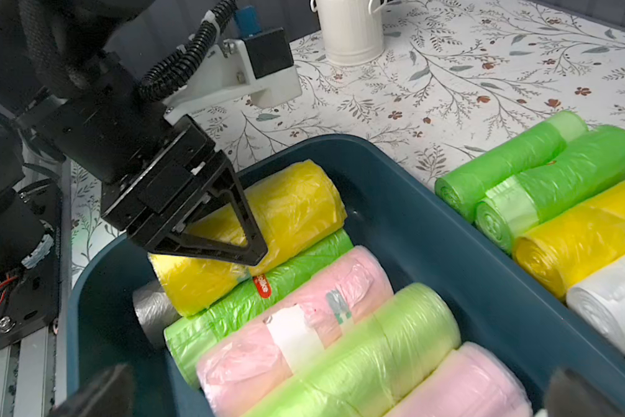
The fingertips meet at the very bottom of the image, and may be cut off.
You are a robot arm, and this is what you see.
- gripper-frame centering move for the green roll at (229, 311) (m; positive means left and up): [0.08, -0.13]
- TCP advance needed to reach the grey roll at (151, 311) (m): 0.16
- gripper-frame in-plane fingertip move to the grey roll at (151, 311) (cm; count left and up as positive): [14, -14]
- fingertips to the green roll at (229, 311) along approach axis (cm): 15
